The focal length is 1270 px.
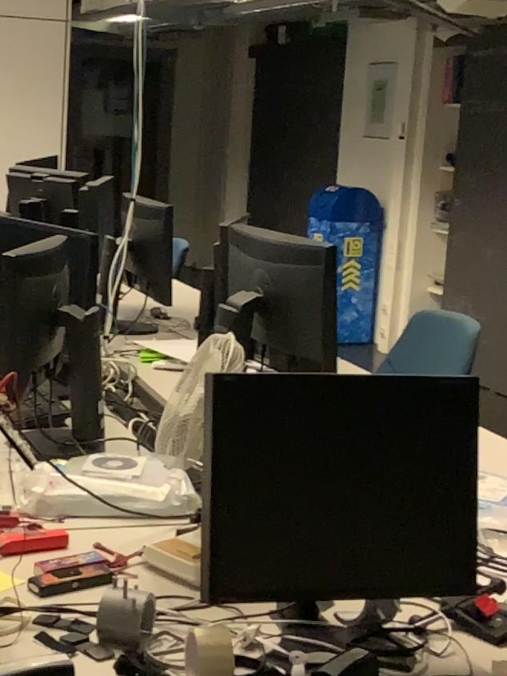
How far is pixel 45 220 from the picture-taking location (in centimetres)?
385

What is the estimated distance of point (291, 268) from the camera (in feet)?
10.4

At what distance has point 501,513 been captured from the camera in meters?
2.74

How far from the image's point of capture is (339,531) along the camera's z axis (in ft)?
6.46

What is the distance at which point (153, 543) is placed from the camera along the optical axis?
7.74ft

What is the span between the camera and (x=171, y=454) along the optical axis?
2.78 m

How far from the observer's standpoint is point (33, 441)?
278cm

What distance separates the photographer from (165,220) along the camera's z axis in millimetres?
4698
